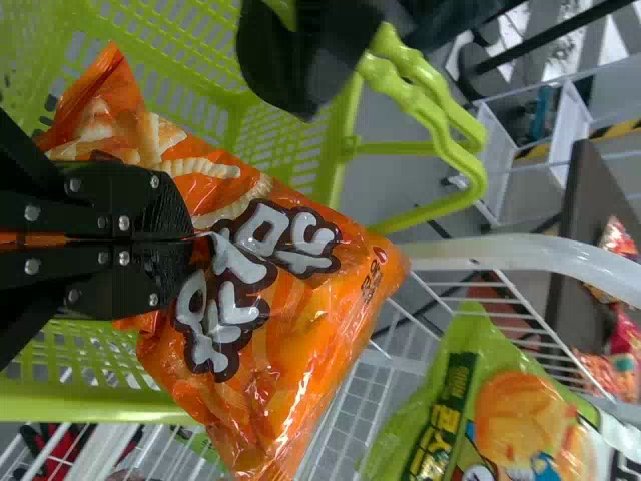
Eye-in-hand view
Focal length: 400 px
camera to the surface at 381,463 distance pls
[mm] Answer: 300 mm
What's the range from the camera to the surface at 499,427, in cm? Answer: 28.6 cm
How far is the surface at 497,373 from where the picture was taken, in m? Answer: 0.301 m
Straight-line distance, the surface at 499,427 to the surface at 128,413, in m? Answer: 0.249 m
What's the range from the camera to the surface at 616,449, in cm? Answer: 29.3 cm
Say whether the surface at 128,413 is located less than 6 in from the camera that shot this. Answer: nope
